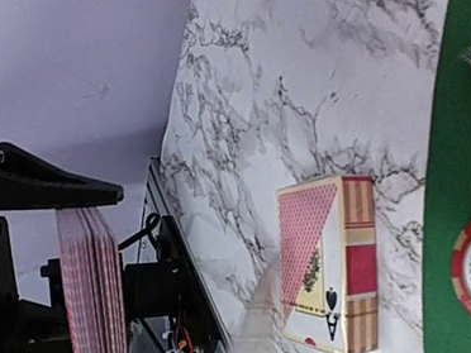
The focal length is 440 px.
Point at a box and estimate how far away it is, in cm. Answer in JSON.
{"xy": [328, 261], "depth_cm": 21.4}
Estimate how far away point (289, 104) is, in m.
0.286
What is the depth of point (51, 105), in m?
0.535
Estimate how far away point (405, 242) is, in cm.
19.1
